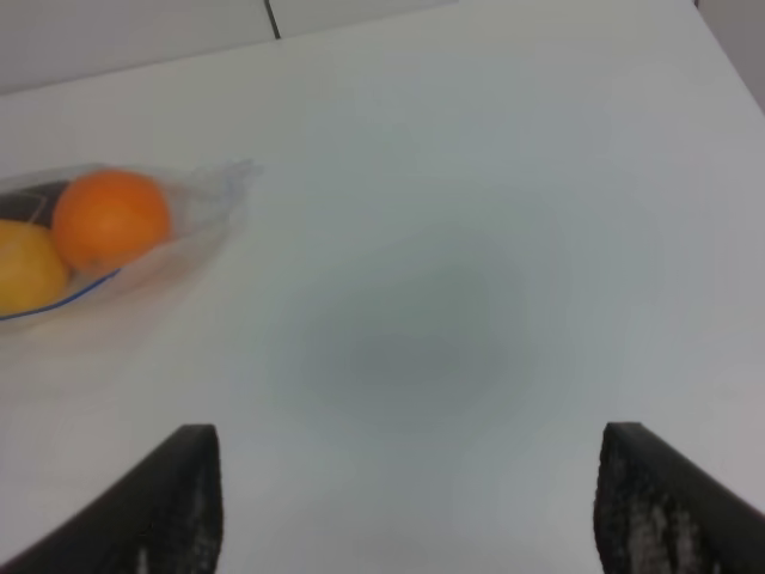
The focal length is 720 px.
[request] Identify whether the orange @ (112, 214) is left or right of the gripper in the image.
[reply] left
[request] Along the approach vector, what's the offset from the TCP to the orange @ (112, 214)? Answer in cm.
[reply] approximately 36.3 cm
